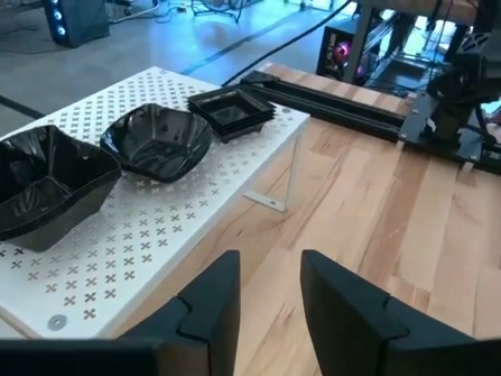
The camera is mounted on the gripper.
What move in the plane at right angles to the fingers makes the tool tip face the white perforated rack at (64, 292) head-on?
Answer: 11.3 cm to the left and 6.4 cm down
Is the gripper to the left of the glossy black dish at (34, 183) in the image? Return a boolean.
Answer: False
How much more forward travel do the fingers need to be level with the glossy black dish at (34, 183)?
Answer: ~16.1 cm
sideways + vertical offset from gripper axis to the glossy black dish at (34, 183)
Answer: 16.4 cm to the left and 2.1 cm down
